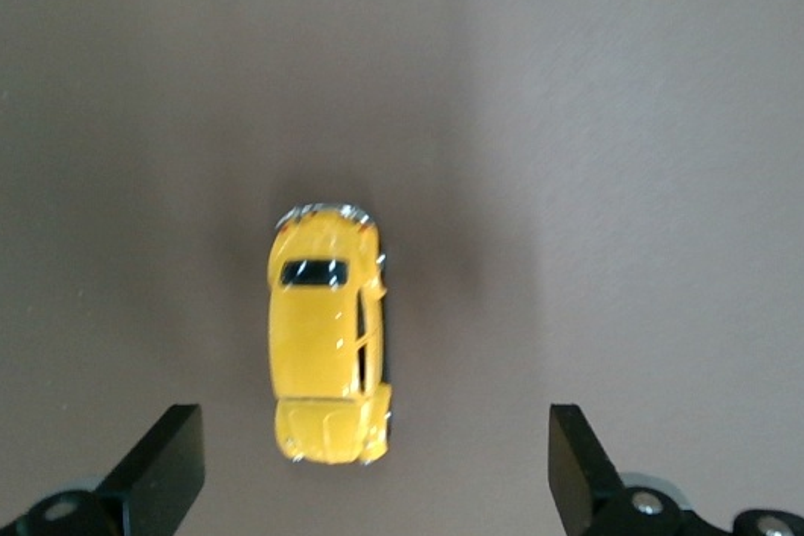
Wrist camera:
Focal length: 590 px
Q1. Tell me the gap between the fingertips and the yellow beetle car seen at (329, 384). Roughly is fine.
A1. Approx. 6 cm

